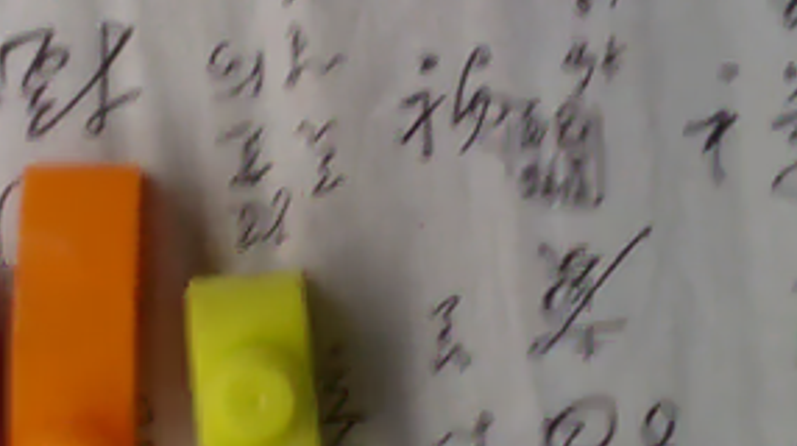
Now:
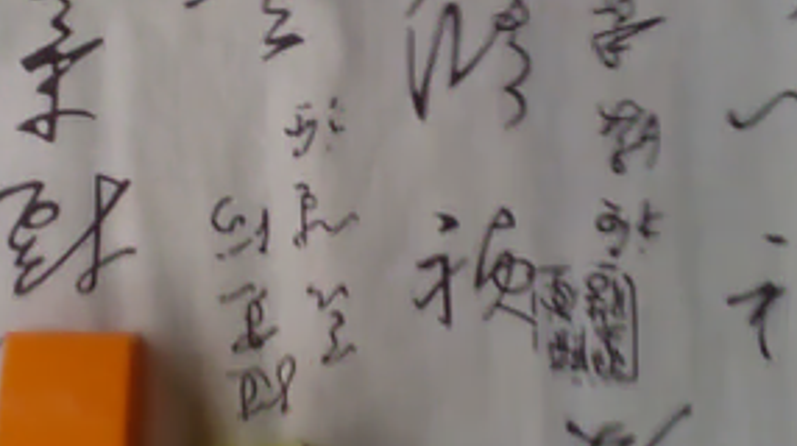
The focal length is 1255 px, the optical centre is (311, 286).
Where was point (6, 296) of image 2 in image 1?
[21, 138]
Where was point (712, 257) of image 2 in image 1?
[671, 89]
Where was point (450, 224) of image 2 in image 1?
[429, 63]
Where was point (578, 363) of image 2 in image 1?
[548, 190]
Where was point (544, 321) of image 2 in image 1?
[517, 152]
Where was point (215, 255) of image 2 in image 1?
[214, 96]
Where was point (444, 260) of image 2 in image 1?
[425, 97]
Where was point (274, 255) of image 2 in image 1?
[267, 95]
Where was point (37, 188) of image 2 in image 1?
[47, 36]
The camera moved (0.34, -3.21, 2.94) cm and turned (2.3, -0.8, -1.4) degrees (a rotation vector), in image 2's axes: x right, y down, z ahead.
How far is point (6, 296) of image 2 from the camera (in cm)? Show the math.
In image 1: (21, 138)
Lens distortion: small
With the camera's turn undone = (21, 138) rotated by (-2.3, 0.8, 1.4) degrees = (44, 182)
Shift in y = 182 - 296 = -114 px
Pixels from centre = 182 - 286 = -104 px
Depth = (focal length * move down - pixels from centre * move ahead) / shift = (1255 * (-3.21) - (-104) * 2.94) / (-114) = (-4028.55 - (-305.76)) / (-114) = -3722.79 / (-114) = 32.7 cm
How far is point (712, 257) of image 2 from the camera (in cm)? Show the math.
In image 1: (671, 89)
Lens distortion: small
With the camera's turn undone = (671, 89) rotated by (-2.3, 0.8, 1.4) degrees = (692, 149)
Shift in y = 149 - 257 = -108 px
Pixels from centre = 149 - 286 = -137 px
Depth = (focal length * move down - pixels from centre * move ahead) / shift = (1255 * (-3.21) - (-137) * 2.94) / (-108) = (-4028.55 - (-402.78)) / (-108) = -3625.77 / (-108) = 33.6 cm
